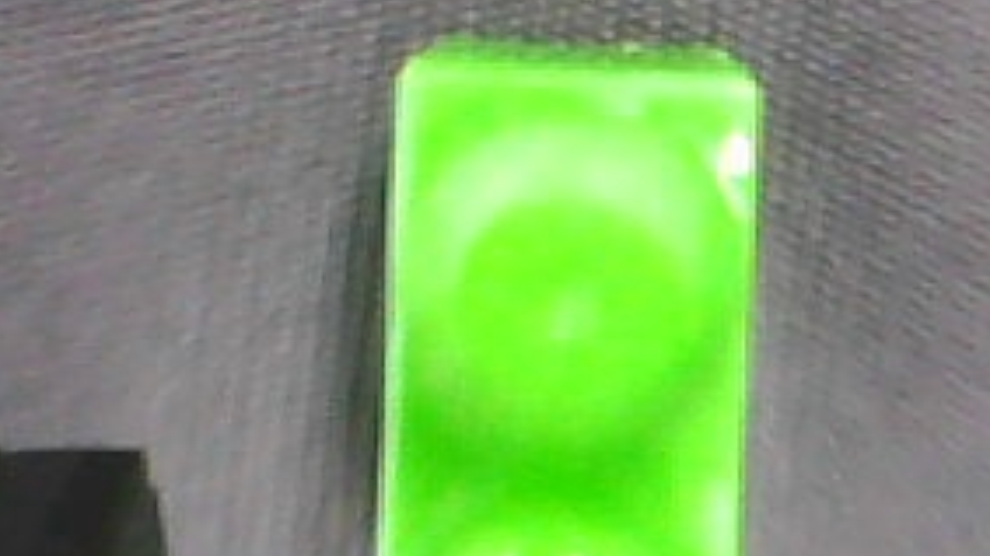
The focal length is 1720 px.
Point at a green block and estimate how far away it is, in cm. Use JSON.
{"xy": [578, 187], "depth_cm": 13.9}
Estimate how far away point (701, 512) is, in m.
0.145
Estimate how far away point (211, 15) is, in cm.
18.6
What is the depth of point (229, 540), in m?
0.190
